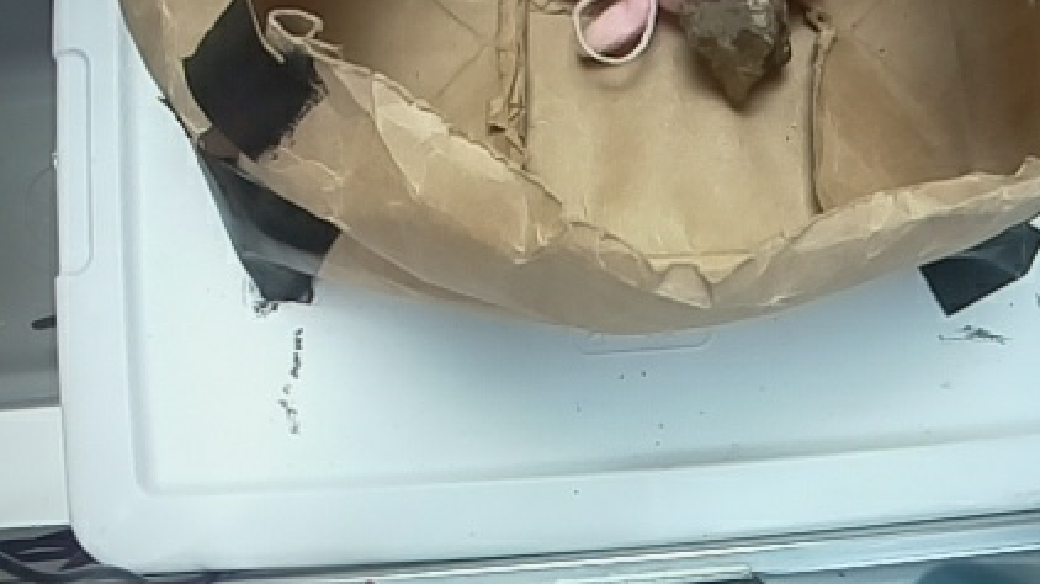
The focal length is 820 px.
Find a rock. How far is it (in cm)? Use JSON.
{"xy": [735, 38], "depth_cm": 25.7}
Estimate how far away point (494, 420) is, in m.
0.282
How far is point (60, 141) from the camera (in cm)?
28.9
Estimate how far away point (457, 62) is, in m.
0.286
